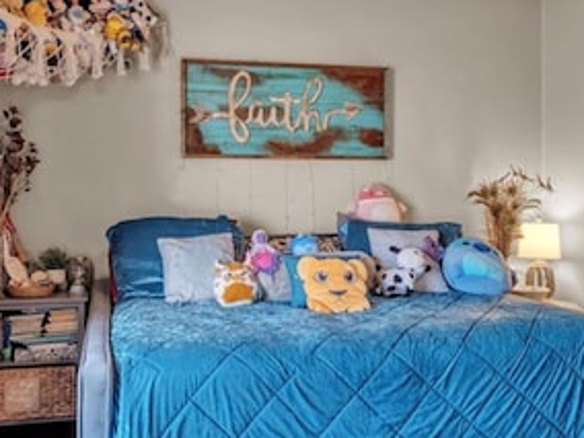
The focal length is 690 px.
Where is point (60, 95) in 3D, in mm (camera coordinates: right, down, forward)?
(-1142, -610, 3388)

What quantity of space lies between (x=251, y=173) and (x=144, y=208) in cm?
58

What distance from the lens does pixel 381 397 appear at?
7.26 ft

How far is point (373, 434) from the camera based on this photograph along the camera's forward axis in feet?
7.25

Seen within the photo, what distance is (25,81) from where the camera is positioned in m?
3.12

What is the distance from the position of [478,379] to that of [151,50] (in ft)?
7.34

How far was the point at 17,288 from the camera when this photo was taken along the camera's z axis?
9.99 ft

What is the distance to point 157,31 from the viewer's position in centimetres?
347

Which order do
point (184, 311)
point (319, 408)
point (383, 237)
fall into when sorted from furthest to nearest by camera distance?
point (383, 237), point (184, 311), point (319, 408)

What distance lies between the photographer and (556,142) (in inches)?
152

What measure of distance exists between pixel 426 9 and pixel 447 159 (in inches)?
32.9

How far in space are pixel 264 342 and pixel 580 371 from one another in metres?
1.10

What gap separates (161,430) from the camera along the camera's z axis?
201 cm

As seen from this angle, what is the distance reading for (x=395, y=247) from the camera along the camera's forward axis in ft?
10.7

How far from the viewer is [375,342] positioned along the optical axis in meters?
2.27

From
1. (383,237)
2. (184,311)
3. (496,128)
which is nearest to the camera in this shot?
(184,311)

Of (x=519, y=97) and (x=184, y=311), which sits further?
(x=519, y=97)

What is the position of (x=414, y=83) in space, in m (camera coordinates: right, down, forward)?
(0.67, -0.75, 3.81)

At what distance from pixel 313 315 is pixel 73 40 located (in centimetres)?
168

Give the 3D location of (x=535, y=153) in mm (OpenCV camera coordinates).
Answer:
(1389, -378, 3974)

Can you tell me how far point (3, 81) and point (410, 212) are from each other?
85.8 inches

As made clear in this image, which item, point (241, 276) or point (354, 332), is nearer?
point (354, 332)

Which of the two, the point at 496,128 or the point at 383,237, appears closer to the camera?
the point at 383,237
